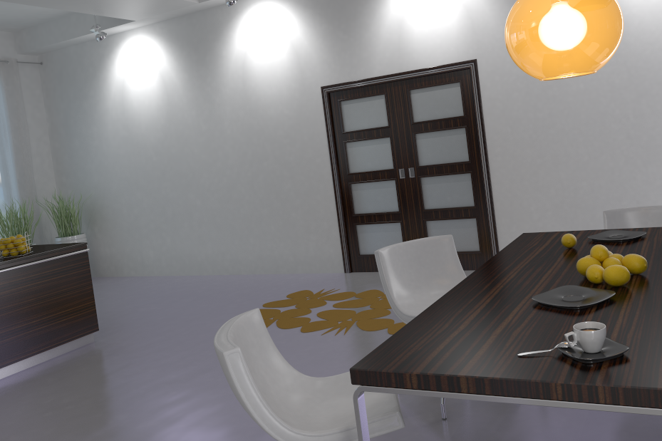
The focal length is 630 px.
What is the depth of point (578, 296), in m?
2.13
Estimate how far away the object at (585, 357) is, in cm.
164.3
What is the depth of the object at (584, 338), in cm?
163.6
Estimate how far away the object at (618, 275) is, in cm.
223.7
